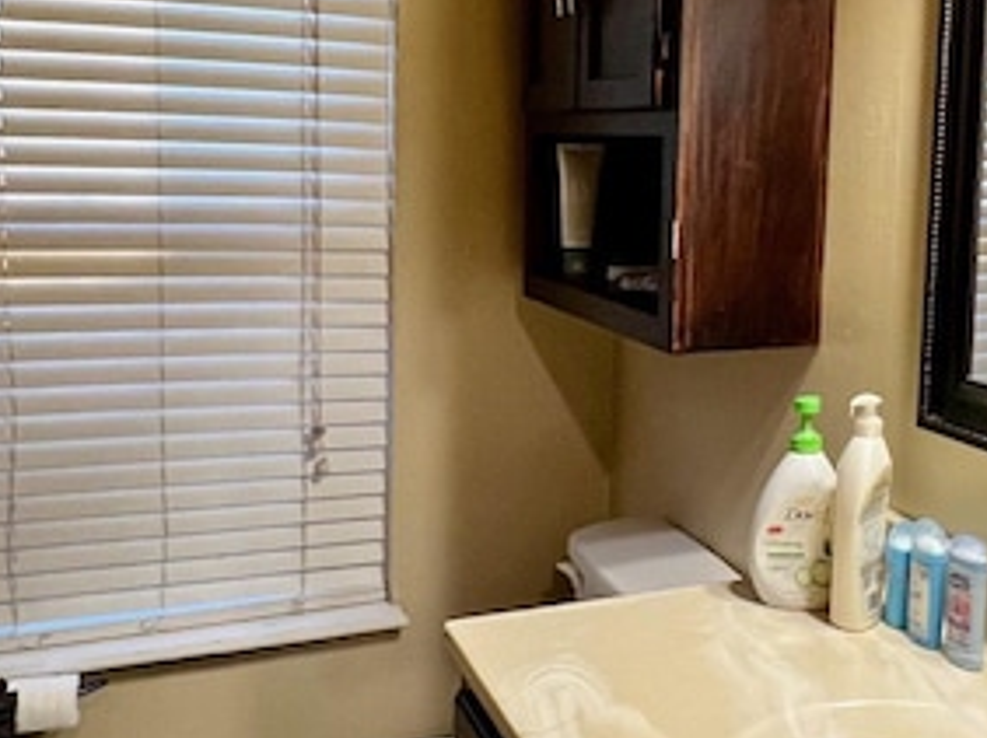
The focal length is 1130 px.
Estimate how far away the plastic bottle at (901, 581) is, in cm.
133.1
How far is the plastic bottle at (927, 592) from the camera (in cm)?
129.1
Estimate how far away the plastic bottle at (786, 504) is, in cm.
138.4
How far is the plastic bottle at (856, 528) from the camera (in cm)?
132.3
